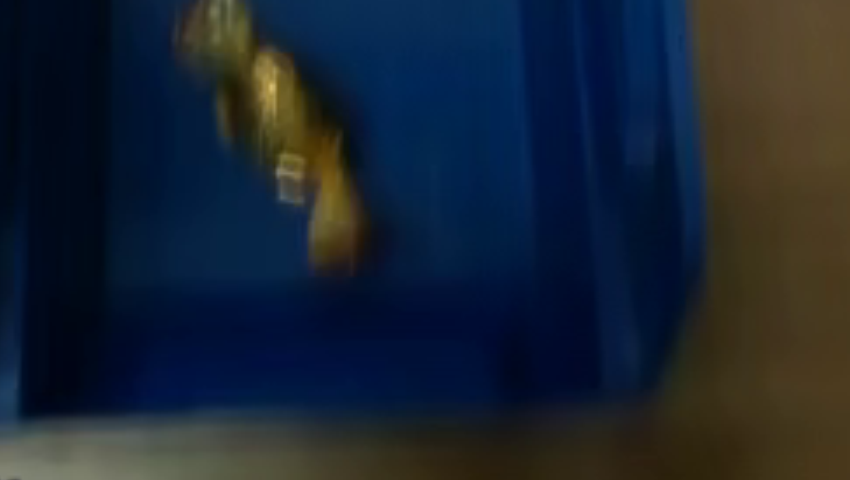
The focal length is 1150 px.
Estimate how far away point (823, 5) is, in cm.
23.6
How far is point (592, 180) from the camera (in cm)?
17.2
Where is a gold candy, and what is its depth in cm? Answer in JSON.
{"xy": [271, 117], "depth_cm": 21.3}
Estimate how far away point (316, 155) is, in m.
0.214
